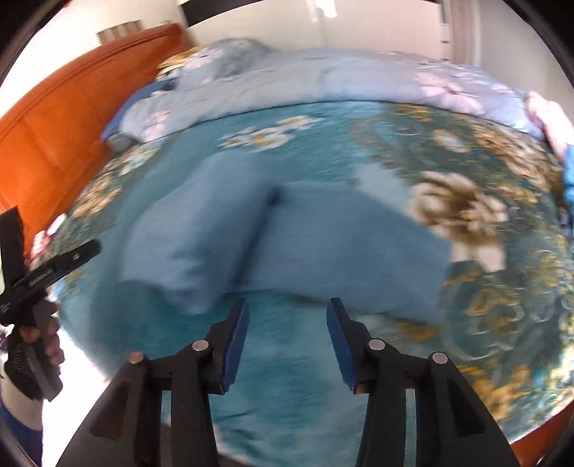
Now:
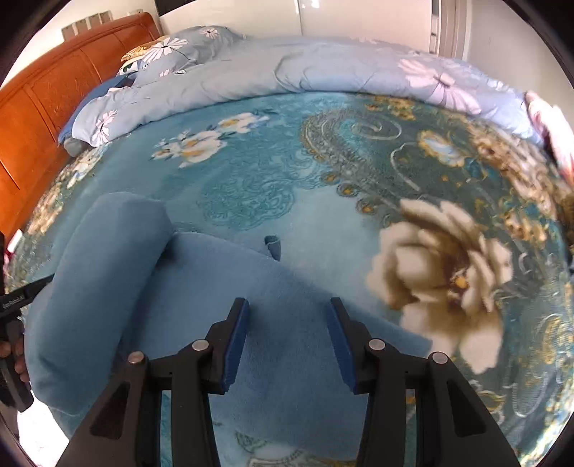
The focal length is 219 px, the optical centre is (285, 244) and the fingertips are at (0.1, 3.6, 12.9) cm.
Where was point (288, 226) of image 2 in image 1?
[355, 183]
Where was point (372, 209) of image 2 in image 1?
[405, 175]
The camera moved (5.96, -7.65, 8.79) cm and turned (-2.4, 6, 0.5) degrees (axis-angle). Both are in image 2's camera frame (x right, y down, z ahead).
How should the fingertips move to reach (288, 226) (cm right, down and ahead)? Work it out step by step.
In image 1: (355, 183)
Lens distortion: too large to triangulate
Depth ≈ 19.0 cm
Right of the camera = (x - centre x) * depth / focal length = (288 - 285) * 19.0 / 219 = 0.3 cm
Down from the camera = (y - centre y) * depth / focal length = (226 - 244) * 19.0 / 219 = -1.6 cm
Offset = (right, down, depth) - fingertips = (0.3, -1.6, 19.0) - (0.1, 3.6, 12.9) = (0.2, -5.2, 6.1) cm
Is that point where the fingertips would close? no
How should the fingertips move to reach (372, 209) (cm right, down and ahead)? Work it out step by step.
In image 1: (405, 175)
Lens distortion: too large to triangulate
Depth ≈ 18.6 cm
Right of the camera ≈ 7.9 cm
Down from the camera ≈ -3.2 cm
Offset = (right, down, depth) - fingertips = (7.9, -3.2, 18.6) - (0.1, 3.6, 12.9) = (7.8, -6.8, 5.7) cm
Is that point where the fingertips would close? no
